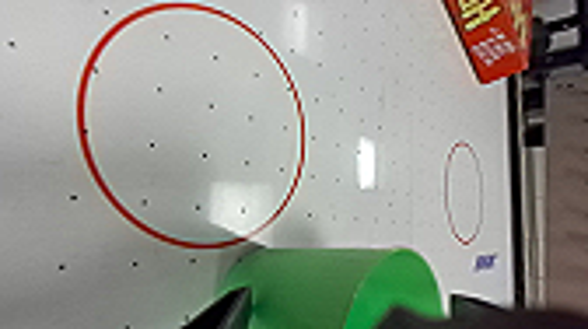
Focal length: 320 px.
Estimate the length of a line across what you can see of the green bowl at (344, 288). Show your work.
Physical span: about 10.8 cm
Endpoints: (222, 288), (435, 288)
Span in the image = 435 - 222 = 213 px
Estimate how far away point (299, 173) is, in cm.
20.0
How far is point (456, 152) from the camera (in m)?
0.38
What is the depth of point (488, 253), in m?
0.44
